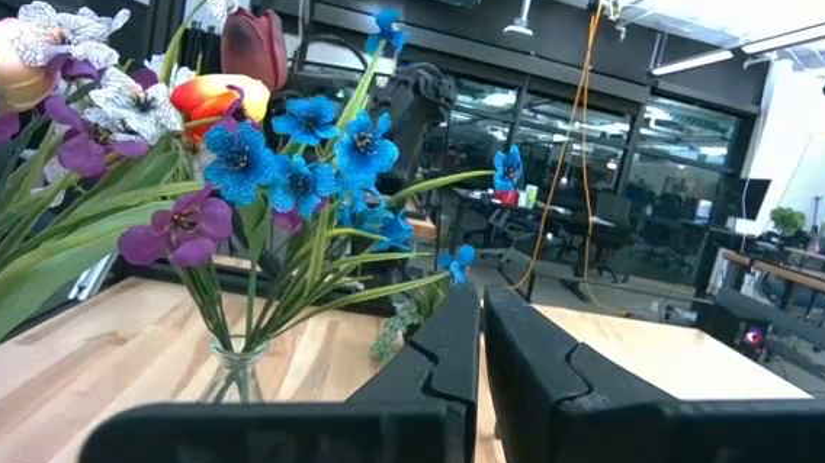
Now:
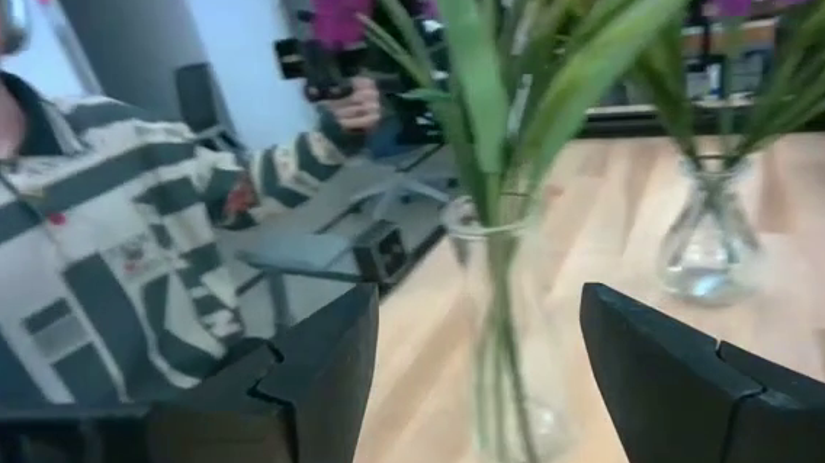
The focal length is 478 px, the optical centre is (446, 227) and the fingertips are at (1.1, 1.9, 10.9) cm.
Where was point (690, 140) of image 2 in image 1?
[223, 320]
